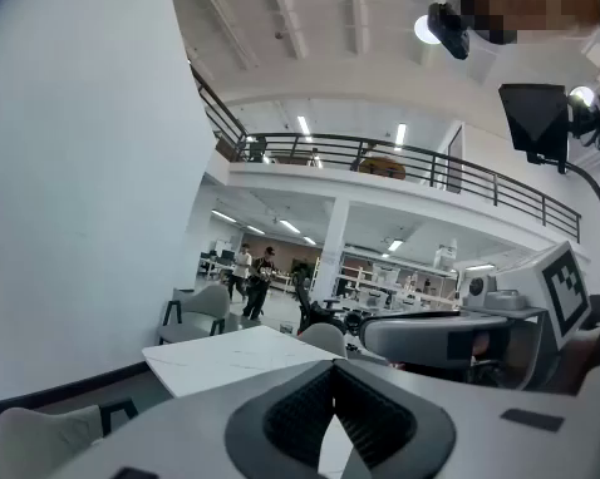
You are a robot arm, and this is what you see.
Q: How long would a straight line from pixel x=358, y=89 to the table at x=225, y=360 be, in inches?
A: It comes to 203.5 in.
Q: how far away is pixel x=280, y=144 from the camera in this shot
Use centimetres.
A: 436.2 cm from the camera.
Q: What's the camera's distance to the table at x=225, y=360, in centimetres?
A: Maybe 60.1 cm.
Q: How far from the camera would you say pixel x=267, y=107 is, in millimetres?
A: It's roughly 5251 mm from the lens.
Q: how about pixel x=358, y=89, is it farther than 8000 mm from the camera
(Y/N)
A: N
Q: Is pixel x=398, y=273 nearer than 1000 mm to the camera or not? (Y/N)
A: N
